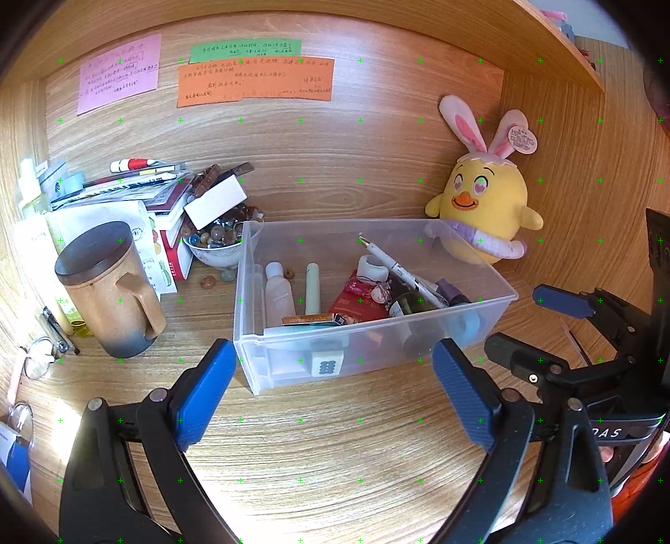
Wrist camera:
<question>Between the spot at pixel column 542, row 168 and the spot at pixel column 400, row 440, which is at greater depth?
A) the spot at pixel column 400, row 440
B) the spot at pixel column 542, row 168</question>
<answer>B</answer>
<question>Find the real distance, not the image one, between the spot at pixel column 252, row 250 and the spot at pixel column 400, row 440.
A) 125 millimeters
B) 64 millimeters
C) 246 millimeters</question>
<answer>C</answer>
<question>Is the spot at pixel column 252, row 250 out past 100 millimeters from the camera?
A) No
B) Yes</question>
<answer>B</answer>
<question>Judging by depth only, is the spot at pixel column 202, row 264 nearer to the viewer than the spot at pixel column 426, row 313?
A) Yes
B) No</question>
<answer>B</answer>
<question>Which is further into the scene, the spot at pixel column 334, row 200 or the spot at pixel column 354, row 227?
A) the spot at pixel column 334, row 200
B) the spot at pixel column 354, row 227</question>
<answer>A</answer>
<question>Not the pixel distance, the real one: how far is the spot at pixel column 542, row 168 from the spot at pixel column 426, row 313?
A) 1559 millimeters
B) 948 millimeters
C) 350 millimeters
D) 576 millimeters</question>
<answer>C</answer>
